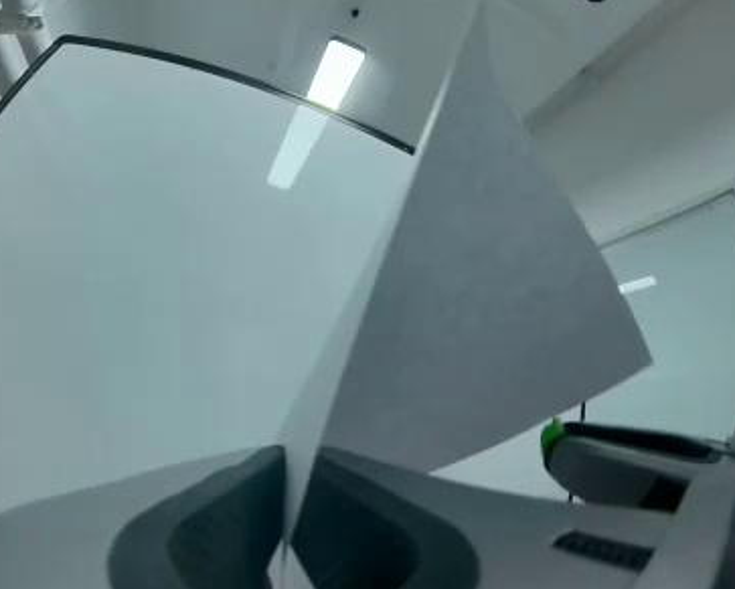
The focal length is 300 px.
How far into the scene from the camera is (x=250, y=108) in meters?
0.40

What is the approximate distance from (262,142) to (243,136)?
0.03 metres

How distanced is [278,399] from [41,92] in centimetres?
56.2

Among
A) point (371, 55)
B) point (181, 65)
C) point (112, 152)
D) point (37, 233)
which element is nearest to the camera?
point (37, 233)

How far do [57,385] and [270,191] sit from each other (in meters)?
0.34

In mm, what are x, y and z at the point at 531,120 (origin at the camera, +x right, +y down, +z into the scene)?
(1334, -1320, 2207)

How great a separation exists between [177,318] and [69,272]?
0.14 metres

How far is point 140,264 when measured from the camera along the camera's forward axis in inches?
10.71

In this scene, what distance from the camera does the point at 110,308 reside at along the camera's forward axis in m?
0.24

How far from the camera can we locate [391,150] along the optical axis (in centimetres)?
51.1

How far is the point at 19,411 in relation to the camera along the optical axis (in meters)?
0.17

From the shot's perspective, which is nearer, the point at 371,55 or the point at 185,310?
the point at 185,310

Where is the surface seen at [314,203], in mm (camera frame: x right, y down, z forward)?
(-68, -125, 405)

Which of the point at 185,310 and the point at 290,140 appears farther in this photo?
the point at 290,140

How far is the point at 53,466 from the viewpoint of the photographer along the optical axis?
0.576 ft

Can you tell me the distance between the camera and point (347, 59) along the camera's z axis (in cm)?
143.4

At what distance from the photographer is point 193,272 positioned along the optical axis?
30.1 centimetres

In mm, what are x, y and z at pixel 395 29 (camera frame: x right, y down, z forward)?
(284, -1694, 1673)

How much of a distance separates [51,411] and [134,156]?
32.3 cm

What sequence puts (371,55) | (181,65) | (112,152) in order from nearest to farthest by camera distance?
(112,152) < (181,65) < (371,55)

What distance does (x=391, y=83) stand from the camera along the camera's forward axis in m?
2.06

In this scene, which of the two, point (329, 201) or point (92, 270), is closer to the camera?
point (92, 270)

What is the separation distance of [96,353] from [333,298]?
0.28 m
